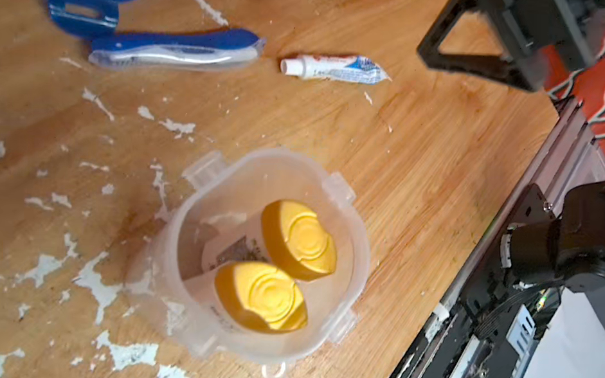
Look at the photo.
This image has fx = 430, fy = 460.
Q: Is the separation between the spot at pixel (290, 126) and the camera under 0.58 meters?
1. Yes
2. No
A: 1.
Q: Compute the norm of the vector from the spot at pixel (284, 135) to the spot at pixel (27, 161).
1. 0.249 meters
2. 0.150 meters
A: 2.
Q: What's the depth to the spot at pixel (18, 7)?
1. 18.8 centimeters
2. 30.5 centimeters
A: 2.
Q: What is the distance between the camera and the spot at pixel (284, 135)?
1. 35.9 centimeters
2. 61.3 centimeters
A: 1.
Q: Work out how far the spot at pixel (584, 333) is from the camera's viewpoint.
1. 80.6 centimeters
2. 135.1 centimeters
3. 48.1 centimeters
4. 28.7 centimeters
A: 3.
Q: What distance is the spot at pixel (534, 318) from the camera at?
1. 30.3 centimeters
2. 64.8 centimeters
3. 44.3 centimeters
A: 3.
